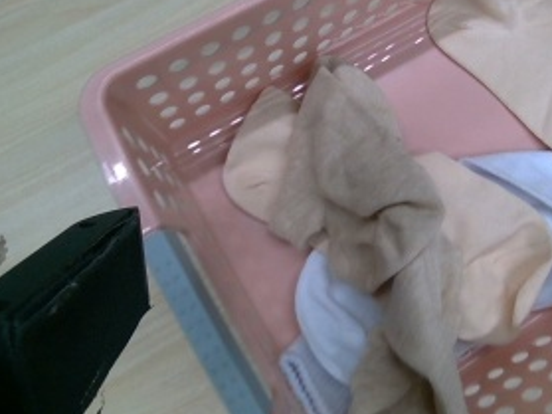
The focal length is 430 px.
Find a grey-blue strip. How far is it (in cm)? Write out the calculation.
Location: (198, 335)
Edges: (188, 338), (222, 319)
Apparent span = √((222 − 188)² + (338 − 319)²) = 39 px
Physical span ≈ 1.3 cm
Depth = focal length × physical span ÷ apparent span = 430 × 1.3 ÷ 39 = 14.3 cm
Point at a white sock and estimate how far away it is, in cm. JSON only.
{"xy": [333, 313], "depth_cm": 22.6}
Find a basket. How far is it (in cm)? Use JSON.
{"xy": [194, 111], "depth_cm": 22.4}
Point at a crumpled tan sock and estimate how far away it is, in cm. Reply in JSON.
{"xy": [363, 191], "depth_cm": 20.0}
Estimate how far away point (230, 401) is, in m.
0.15
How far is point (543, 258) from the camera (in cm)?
21.5
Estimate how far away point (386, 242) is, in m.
0.19
